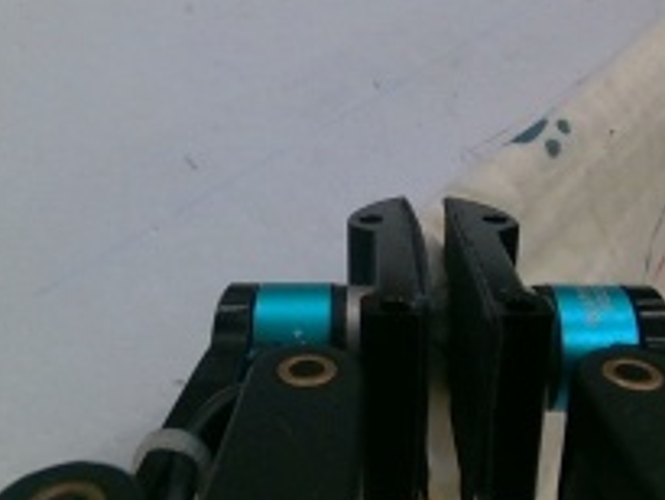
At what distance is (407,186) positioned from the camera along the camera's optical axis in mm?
200

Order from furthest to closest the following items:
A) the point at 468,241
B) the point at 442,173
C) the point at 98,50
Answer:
the point at 98,50 > the point at 442,173 > the point at 468,241

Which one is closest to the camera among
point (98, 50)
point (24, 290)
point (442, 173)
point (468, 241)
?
point (468, 241)

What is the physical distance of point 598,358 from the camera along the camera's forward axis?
7.2 cm

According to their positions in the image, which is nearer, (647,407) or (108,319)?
(647,407)

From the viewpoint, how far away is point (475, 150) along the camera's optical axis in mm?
210

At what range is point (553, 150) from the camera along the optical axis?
13.3 centimetres

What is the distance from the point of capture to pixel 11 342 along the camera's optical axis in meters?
0.165

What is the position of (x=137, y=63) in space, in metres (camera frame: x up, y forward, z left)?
(0.059, 0.223, 0.061)

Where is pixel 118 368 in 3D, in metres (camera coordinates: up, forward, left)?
(-0.027, 0.162, 0.048)

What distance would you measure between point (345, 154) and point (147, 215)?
0.059 m

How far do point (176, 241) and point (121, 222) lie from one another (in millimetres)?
16

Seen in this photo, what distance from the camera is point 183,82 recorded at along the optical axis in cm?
21.9

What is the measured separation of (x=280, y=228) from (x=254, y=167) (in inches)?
0.91

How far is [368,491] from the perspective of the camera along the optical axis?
0.084m

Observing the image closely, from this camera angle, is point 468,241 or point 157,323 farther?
point 157,323

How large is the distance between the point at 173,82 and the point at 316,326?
0.155 m

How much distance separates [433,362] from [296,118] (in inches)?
5.13

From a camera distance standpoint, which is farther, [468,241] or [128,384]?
[128,384]

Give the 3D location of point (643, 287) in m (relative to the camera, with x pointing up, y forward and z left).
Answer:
(-0.004, 0.084, -0.038)

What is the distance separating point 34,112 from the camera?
20.7cm

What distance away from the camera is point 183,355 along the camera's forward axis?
165 millimetres

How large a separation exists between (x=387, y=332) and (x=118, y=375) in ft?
0.328
